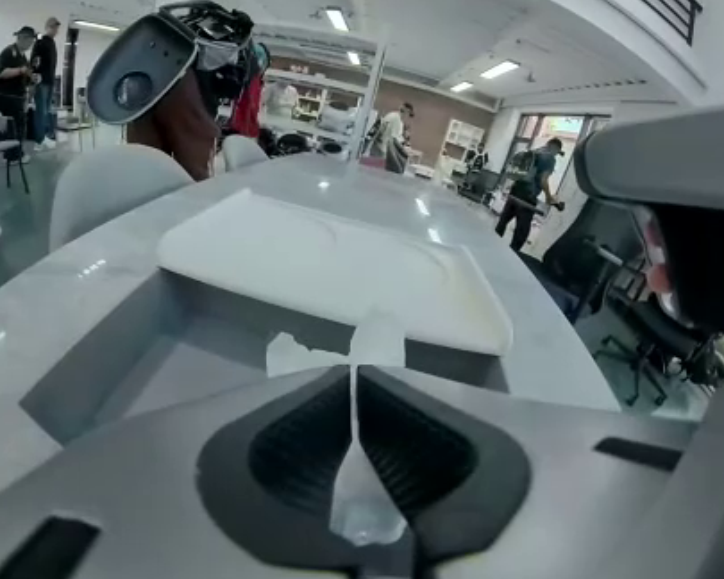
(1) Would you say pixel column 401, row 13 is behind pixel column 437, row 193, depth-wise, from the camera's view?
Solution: yep
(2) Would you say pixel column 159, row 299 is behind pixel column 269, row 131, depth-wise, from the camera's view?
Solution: nope
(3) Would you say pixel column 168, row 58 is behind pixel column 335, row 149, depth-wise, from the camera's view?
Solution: nope
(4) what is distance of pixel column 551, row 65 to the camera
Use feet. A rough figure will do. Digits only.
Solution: 8
